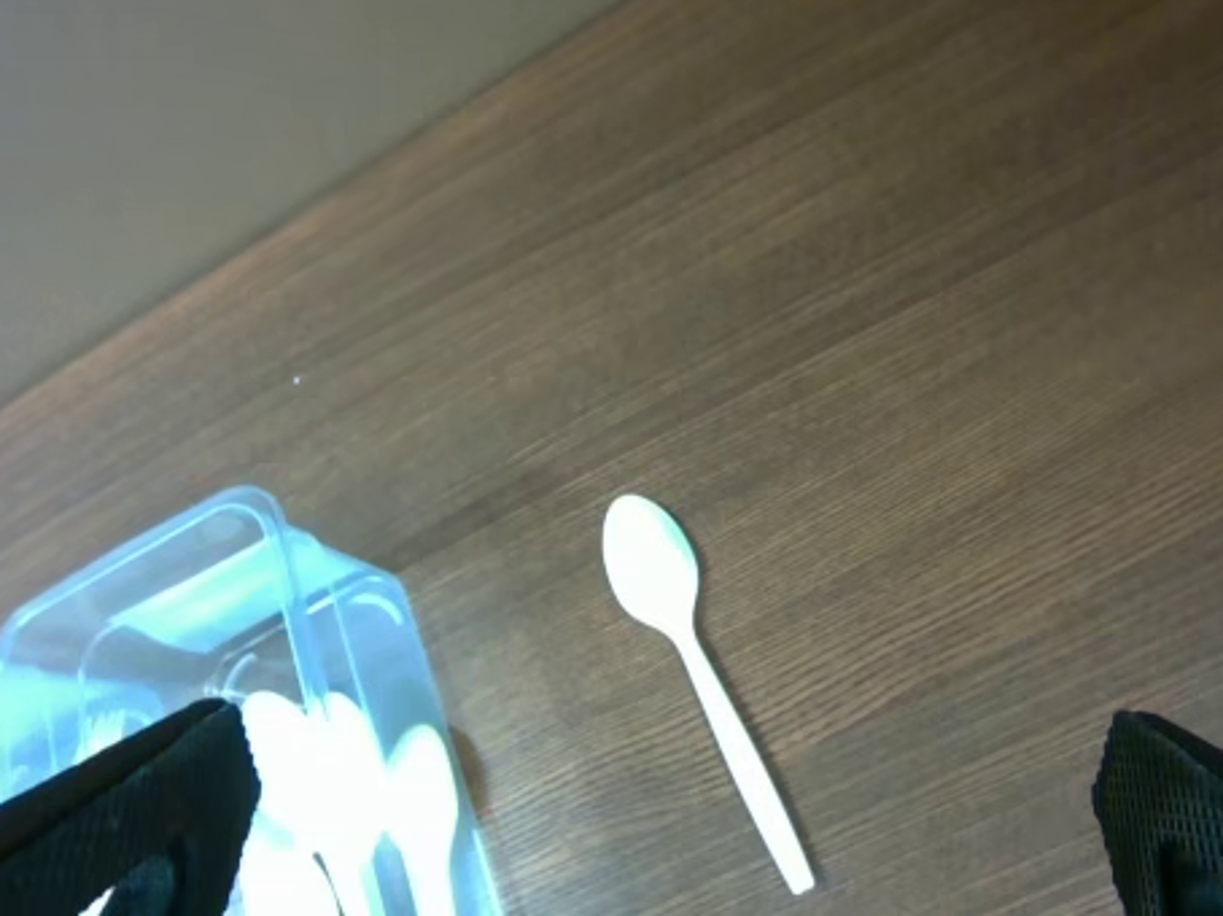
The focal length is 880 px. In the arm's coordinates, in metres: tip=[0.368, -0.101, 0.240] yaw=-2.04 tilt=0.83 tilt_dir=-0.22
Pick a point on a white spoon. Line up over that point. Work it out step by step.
White spoon: pixel (647, 553)
Where the gripper would land: (850, 762)
Gap right in the image ~ -0.079 m
Gap up in the image ~ 0.083 m
Image right, in the arm's axes = (cos(yaw), sin(yaw)) = (cos(-2.04), sin(-2.04)) = (-0.452, -0.892)
Image up, in the arm's axes = (-sin(yaw), cos(yaw)) = (0.892, -0.452)
Move = gap right * image right + gap up * image up = -0.079 * (-0.452, -0.892) + 0.083 * (0.892, -0.452) = (0.110, 0.033) m
Target = tip + move = (0.368, -0.101) + (0.110, 0.033) = (0.478, -0.068) m
Length of the move = sqrt(0.110**2 + 0.033**2) = 0.115 m
Lined up before moving (within 0.02 m)? 0.115 >= 0.02, so no
